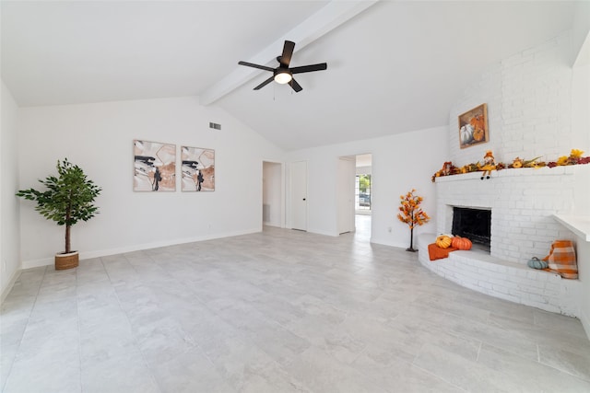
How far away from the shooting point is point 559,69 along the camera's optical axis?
2605mm

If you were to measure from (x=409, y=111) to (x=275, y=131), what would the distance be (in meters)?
3.43

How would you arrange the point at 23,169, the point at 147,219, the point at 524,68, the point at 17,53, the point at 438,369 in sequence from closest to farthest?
1. the point at 438,369
2. the point at 17,53
3. the point at 524,68
4. the point at 23,169
5. the point at 147,219

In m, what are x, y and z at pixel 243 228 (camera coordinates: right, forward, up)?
(-1.46, 6.61, -0.92)

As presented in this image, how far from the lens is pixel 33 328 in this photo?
209 cm

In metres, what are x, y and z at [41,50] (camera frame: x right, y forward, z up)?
(-2.67, 2.45, 1.54)

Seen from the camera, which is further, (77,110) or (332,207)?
(332,207)

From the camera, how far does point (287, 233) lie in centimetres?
674

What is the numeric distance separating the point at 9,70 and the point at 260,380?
4.14m

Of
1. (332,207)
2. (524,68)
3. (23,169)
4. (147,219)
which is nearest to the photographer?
(524,68)

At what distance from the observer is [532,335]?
6.50 ft

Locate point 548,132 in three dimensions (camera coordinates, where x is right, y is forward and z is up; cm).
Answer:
(292, 267, 74)

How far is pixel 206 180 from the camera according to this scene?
5.80 meters

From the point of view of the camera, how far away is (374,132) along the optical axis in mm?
5316

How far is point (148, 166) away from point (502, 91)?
20.2 ft

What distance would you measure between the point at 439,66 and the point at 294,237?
14.9 ft

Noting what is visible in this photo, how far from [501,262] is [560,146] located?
4.77 feet

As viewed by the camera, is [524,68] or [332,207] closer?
[524,68]

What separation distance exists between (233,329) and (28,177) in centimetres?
434

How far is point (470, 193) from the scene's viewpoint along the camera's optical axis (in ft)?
10.9

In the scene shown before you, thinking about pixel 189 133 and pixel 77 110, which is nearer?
pixel 77 110

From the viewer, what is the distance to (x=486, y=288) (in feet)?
9.12

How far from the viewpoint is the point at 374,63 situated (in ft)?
11.6
